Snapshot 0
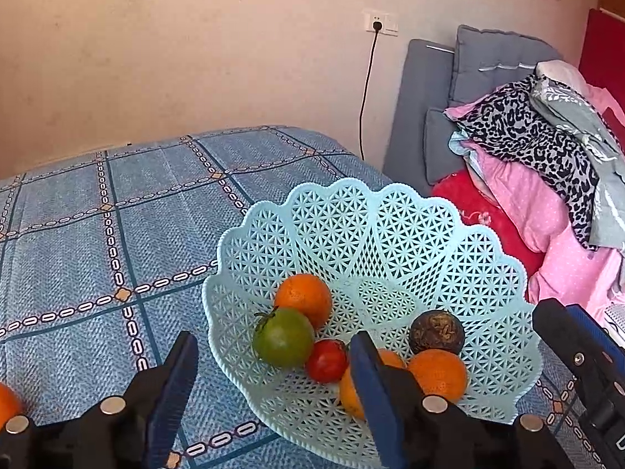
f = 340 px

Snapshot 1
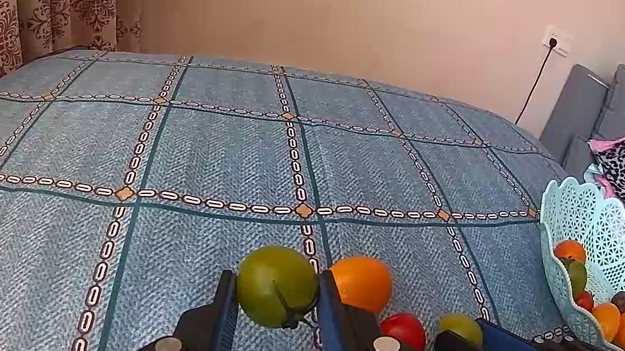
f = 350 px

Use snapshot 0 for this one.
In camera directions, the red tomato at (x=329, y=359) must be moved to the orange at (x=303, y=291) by 1.4 centimeters left, 3.9 centimeters up and 2.1 centimeters forward.
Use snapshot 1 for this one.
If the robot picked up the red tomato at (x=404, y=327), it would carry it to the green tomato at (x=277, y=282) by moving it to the left in the frame.
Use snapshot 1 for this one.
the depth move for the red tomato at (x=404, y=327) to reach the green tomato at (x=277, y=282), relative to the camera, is closer
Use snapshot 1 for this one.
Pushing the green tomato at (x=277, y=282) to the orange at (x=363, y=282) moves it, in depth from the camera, farther
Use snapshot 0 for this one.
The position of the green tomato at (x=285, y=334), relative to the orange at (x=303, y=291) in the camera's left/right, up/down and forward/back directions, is 1.3 centimeters left, 2.1 centimeters down and 2.7 centimeters back.
